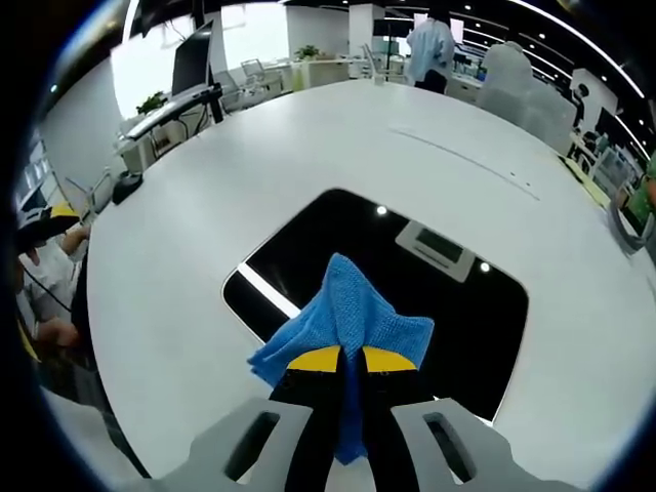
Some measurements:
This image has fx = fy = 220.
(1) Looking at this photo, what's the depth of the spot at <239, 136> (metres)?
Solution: around 0.381 m
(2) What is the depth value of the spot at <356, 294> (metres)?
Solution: around 0.133 m
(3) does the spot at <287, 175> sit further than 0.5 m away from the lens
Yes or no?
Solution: no
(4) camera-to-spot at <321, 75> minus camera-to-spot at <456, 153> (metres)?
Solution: around 2.762 m
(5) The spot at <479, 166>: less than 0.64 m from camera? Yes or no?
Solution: yes
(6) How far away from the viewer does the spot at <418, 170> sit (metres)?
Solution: around 0.273 m
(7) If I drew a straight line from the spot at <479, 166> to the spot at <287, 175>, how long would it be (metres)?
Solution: around 0.311 m
